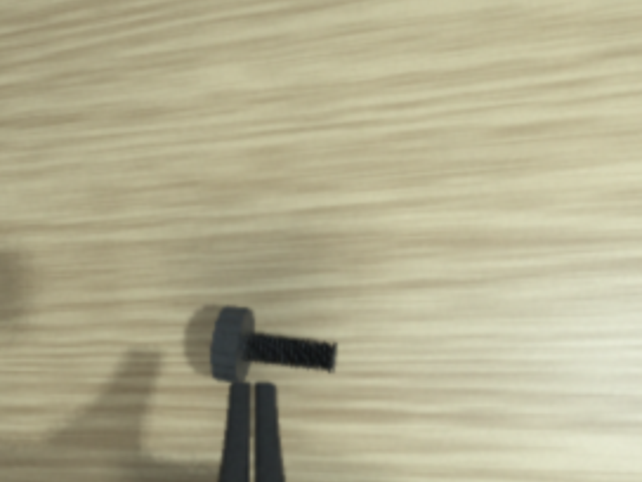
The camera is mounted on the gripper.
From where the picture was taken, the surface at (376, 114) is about 8.5 inches away.
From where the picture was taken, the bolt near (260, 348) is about 7.3 inches away.
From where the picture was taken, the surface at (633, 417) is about 7.4 inches away.
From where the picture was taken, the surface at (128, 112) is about 8.9 inches away.
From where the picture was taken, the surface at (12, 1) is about 9.6 inches away.
